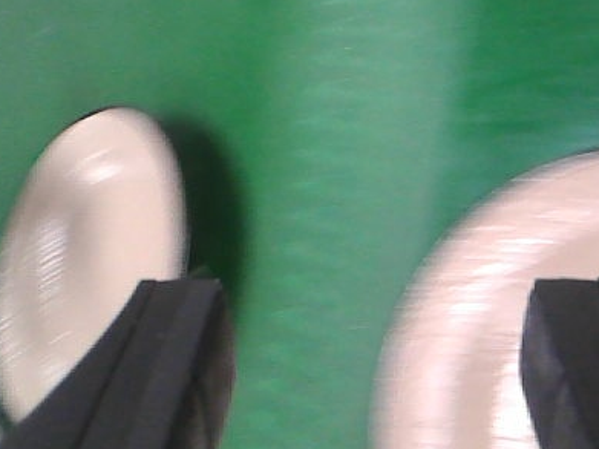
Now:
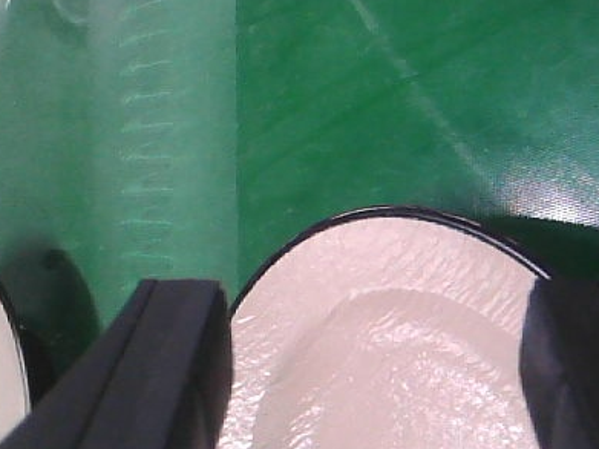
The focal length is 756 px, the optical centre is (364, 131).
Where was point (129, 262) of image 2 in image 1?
[304, 161]
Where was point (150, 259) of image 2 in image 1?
[333, 161]
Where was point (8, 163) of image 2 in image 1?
[173, 41]
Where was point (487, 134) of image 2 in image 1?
out of view
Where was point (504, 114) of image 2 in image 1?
out of view
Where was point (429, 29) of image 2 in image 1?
out of view
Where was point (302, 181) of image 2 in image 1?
[539, 112]
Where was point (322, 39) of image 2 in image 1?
out of view
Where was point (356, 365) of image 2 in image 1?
hidden
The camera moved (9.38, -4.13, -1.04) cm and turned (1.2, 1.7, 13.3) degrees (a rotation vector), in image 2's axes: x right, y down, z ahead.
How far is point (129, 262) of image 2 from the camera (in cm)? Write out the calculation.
Same point in image 1: (304, 161)
Lens distortion: small
With the camera's turn undone = (304, 161) rotated by (-1.2, -1.7, -13.3) degrees = (292, 192)
Shift in x = 292 - 129 = 163 px
Pixels from centre = 292 - 364 = -72 px
Depth = (focal length · move right - pixels from centre · move ahead) / shift = (756 · 9.38 - (-72) · (-1.04)) / 163 = (7091.28 - 74.88) / 163 = 7016.4 / 163 = 43.0 cm
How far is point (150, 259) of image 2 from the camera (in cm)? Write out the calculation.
Same point in image 1: (333, 161)
Lens distortion: small
With the camera's turn undone = (333, 161) rotated by (-1.2, -1.7, -13.3) degrees = (320, 186)
Shift in x = 320 - 150 = 170 px
Pixels from centre = 320 - 364 = -44 px
Depth = (focal length · move right - pixels from centre · move ahead) / shift = (756 · 9.38 - (-44) · (-1.04)) / 170 = (7091.28 - 45.76) / 170 = 7045.52 / 170 = 41.4 cm
